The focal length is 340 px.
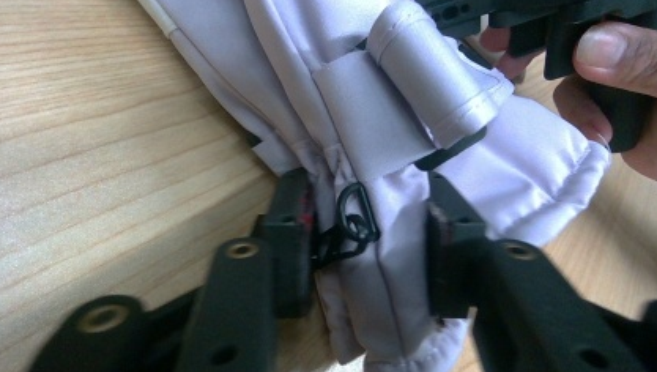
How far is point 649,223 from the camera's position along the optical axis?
256mm

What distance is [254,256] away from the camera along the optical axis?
0.222ft

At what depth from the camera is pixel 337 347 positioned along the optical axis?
88 mm

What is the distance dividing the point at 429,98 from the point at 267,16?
4.5 cm

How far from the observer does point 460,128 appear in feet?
0.247

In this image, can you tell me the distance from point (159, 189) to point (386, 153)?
6.3 cm

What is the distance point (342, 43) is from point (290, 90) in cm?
1.8

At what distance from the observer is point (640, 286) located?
21.1 centimetres

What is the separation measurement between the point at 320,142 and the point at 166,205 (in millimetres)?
46

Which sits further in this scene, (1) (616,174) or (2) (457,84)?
(1) (616,174)

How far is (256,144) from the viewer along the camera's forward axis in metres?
0.101

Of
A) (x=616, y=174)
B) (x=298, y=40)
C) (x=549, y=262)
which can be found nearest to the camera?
(x=549, y=262)

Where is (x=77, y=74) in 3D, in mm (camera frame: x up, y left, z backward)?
(31, 71, -95)

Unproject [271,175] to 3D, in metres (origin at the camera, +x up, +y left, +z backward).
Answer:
(0.003, 0.017, -0.100)

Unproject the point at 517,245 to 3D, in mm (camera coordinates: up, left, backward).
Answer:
(-12, -39, -71)

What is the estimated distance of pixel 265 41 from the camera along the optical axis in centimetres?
8.8

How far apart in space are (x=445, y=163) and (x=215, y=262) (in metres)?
0.071

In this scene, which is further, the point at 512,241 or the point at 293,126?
the point at 293,126

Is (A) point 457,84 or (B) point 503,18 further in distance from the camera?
(B) point 503,18

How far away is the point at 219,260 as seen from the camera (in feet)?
0.218

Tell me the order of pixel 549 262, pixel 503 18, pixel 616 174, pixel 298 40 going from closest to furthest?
pixel 549 262 < pixel 298 40 < pixel 503 18 < pixel 616 174

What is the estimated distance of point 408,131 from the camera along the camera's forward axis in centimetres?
8.4

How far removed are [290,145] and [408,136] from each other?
3.2 cm
